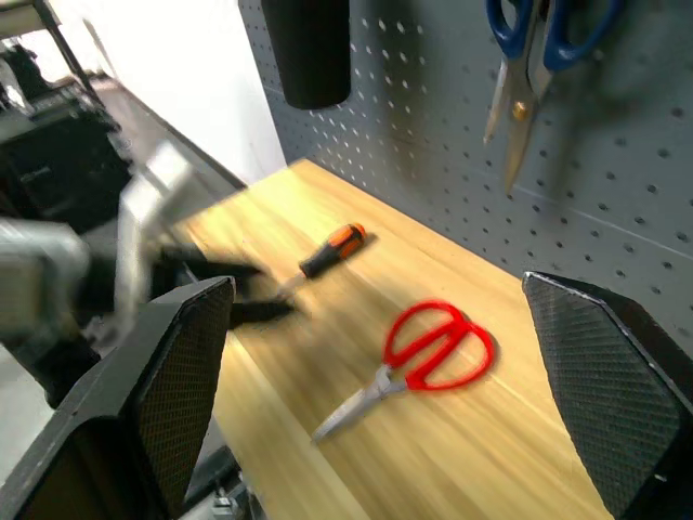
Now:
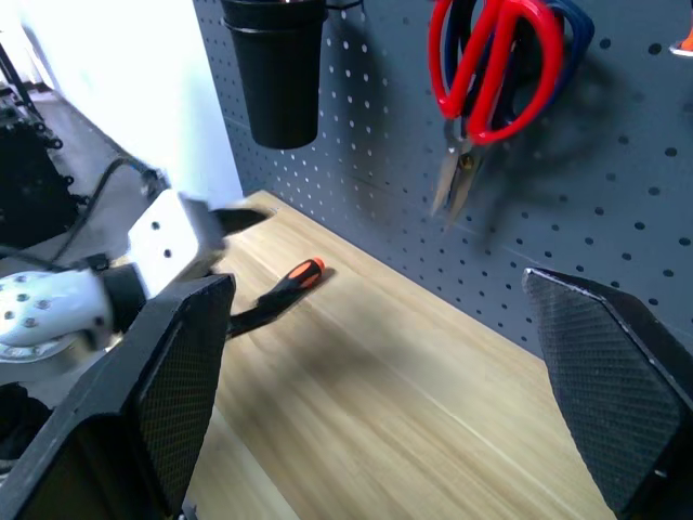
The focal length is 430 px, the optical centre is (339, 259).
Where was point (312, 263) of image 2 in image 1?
[351, 228]
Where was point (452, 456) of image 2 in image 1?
[495, 421]
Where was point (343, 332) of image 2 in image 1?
[384, 296]
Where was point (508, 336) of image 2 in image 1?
hidden
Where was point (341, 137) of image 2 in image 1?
[378, 95]
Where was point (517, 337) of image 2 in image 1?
hidden
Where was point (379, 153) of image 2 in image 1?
[418, 109]
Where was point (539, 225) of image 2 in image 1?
[593, 175]
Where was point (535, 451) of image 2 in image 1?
hidden
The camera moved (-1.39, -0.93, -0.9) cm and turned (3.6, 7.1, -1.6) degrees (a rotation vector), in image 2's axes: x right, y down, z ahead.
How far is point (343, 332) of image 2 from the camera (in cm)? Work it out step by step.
In image 1: (384, 296)
Lens distortion: small
Corrected for the turn = (384, 296) rotated by (-3.6, -7.1, 1.6) degrees = (329, 324)
Shift in x = 329 - 343 = -14 px
Pixels from centre = 329 - 339 = -10 px
Depth = (focal length · move right - pixels from centre · move ahead) / shift = (430 · (-1.39) - (-10) · (-0.9)) / (-14) = (-597.7 - 9) / (-14) = -606.7 / (-14) = 43.3 cm
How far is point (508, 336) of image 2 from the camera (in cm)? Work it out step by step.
In image 1: hidden, so can't triangulate
Depth ≈ 43.8 cm
